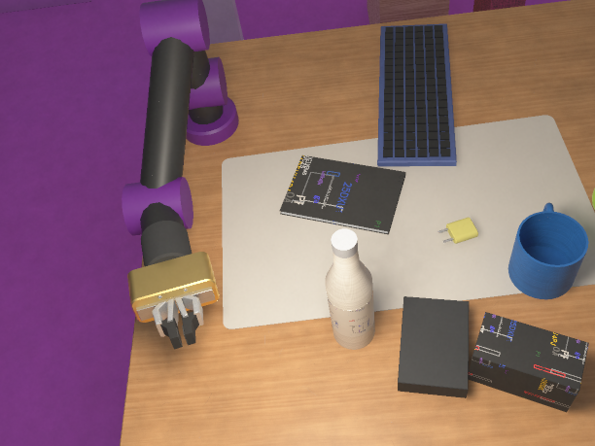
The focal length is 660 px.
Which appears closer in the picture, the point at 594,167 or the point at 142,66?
the point at 594,167

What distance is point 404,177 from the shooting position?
109.1 cm

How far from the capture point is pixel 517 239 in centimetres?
89.5

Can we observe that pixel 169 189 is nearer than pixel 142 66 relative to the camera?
Yes

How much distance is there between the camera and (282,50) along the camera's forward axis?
1.323 meters

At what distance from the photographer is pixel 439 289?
3.159 feet

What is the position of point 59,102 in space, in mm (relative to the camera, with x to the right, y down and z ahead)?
(-985, -500, 2723)

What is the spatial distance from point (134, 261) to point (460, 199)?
1.414m

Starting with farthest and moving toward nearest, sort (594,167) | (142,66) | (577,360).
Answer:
1. (142,66)
2. (594,167)
3. (577,360)

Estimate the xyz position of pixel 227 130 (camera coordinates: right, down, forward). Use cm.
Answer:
(-12.5, -16.6, 117.8)

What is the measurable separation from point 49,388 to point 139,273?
1.279m

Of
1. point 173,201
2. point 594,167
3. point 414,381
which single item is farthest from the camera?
point 594,167

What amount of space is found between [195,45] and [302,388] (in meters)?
0.531

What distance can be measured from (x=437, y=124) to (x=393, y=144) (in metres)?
0.085

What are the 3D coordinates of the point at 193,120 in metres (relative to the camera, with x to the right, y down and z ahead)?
(-0.186, -0.183, 1.177)

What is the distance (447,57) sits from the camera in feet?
4.033

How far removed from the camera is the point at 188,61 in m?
0.999

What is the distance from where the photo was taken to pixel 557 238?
0.951 m

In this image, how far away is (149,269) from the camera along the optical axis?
887 mm

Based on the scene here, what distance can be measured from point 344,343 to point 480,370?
185mm

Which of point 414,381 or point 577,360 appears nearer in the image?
point 577,360

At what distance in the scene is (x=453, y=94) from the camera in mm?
1193

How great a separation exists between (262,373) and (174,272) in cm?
18.9
